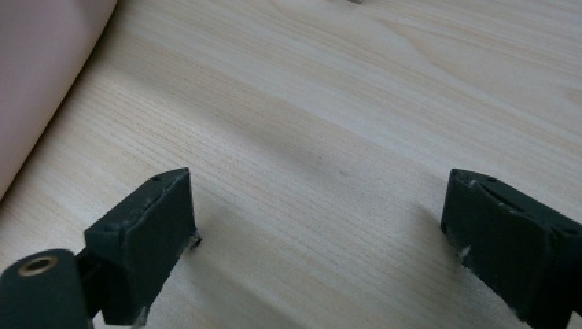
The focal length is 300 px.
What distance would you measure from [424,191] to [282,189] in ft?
0.18

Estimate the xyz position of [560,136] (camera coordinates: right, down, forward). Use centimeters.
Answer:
(11.4, -1.2, 12.5)

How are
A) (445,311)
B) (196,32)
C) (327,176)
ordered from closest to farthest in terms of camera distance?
1. (445,311)
2. (327,176)
3. (196,32)

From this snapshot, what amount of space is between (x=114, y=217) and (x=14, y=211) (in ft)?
0.30

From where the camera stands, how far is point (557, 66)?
5.59 inches

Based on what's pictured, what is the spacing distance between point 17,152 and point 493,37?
22.2cm

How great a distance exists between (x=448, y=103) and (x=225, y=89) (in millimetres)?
103

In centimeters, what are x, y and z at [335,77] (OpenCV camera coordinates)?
(2.2, -4.2, 14.3)

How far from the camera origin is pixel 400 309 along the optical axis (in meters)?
0.10

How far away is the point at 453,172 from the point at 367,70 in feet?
0.24

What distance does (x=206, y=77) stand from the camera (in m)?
0.14

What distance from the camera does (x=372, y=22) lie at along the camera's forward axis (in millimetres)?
156

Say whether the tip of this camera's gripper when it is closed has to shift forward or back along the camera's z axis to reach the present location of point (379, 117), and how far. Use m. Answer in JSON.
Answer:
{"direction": "forward", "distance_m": 0.020}

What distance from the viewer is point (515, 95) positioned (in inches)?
5.34

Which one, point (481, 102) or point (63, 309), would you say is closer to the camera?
point (63, 309)

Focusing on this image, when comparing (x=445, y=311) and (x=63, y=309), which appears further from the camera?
(x=445, y=311)

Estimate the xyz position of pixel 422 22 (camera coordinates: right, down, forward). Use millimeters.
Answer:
(69, -75, 156)

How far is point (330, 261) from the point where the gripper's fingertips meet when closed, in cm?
2.9

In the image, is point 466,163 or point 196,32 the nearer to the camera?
point 466,163

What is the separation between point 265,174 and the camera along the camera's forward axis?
0.398 feet

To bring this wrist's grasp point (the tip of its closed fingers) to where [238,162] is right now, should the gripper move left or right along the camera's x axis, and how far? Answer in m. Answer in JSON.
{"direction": "left", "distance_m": 0.031}

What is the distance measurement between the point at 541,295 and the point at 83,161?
0.516 ft

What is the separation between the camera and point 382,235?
0.11 m

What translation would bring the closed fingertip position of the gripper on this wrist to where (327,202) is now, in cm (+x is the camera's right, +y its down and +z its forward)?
(0.5, 0.8, 0.3)

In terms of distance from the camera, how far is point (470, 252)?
8.1 centimetres

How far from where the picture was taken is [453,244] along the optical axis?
0.09 meters

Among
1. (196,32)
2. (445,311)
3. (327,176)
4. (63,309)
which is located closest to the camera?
(63,309)
